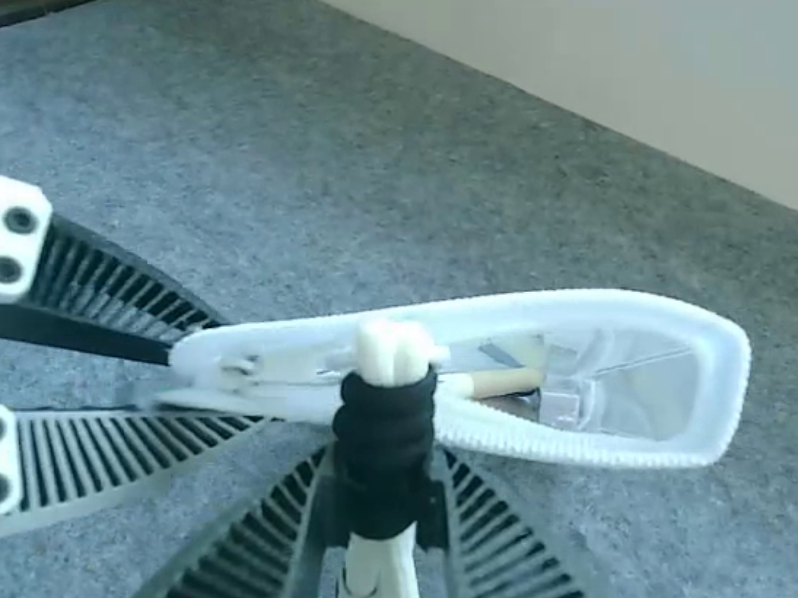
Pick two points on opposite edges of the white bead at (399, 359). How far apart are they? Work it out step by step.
True size ~ 1.0 cm
Edges: (398, 385), (401, 322)
Apparent size = sqrt((401 - 398)**2 + (385 - 322)**2) = 63 px
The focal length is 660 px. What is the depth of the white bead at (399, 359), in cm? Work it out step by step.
Depth = focal length * true size / apparent size = 660 * 1.0 / 63 = 10.5 cm
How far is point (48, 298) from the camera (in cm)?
14.0
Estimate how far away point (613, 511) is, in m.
0.304
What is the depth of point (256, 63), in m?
0.563
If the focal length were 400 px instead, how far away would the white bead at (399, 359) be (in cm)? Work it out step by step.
Depth = focal length * true size / apparent size = 400 * 1.0 / 63 = 6.3 cm
